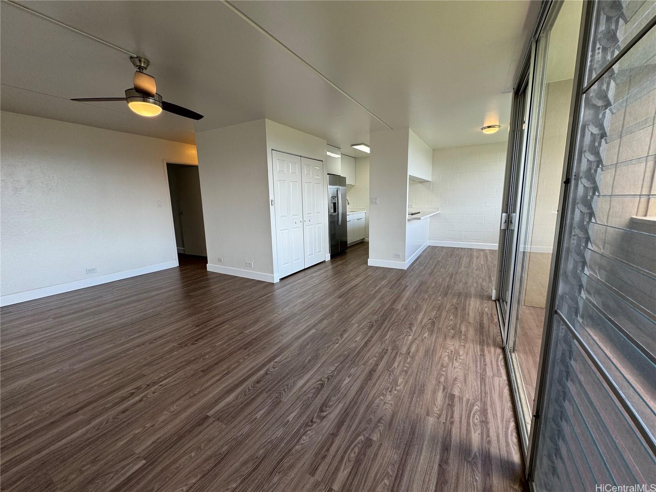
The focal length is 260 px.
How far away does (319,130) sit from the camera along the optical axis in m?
4.49

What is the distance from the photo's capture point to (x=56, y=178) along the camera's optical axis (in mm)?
3818

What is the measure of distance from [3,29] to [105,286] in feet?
11.8

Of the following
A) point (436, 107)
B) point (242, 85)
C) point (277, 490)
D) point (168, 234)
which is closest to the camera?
point (277, 490)

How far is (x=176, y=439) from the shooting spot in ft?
4.89

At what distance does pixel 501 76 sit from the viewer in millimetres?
2588

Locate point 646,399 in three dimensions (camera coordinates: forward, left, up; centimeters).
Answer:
(53, -66, -32)

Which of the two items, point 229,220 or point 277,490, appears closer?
point 277,490

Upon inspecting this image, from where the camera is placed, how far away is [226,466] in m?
1.33

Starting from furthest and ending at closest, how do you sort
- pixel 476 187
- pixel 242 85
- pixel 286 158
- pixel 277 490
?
1. pixel 476 187
2. pixel 286 158
3. pixel 242 85
4. pixel 277 490

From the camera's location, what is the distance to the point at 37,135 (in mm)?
3604

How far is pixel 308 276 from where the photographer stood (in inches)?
179

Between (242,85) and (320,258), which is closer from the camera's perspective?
(242,85)

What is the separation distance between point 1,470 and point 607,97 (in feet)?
9.90

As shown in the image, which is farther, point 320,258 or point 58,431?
point 320,258

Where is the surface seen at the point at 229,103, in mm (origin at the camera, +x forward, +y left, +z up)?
(3188, 1224, 1781)

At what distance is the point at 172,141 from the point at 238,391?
5.30 m

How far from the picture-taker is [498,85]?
9.23 ft

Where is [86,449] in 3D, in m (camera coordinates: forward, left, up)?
(1.45, 1.37, -1.15)

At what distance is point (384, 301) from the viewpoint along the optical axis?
3.36 m

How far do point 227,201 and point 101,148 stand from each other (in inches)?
86.1

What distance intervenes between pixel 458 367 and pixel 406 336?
1.80 feet

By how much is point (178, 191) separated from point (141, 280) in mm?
2739
